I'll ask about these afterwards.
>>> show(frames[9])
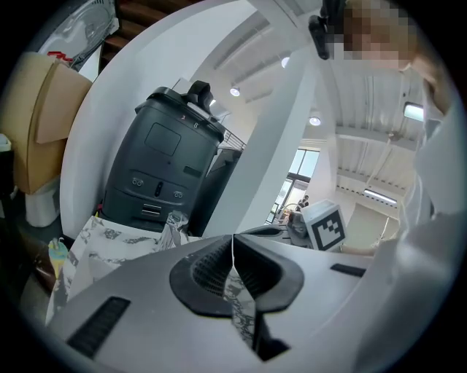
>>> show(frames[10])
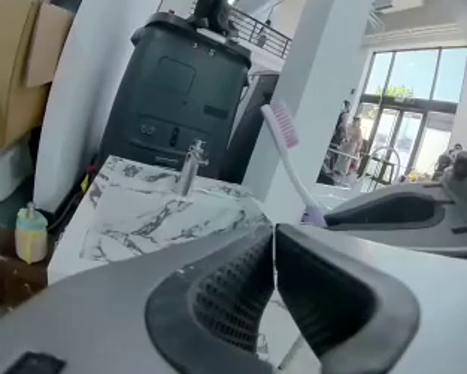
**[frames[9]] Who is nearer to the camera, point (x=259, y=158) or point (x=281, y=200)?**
point (x=259, y=158)

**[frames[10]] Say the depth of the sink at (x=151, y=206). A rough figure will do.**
0.6m

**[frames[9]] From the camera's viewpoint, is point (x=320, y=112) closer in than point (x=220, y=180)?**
nope

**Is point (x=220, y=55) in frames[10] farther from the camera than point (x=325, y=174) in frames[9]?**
nope

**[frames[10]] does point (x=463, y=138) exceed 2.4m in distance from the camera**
yep

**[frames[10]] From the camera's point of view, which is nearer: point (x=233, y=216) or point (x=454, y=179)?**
point (x=454, y=179)

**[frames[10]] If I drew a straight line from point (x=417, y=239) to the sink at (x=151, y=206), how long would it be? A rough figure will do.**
0.6m

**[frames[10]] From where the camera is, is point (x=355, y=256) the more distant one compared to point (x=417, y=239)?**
nope

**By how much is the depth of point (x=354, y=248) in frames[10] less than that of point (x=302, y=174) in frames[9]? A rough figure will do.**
5.2m

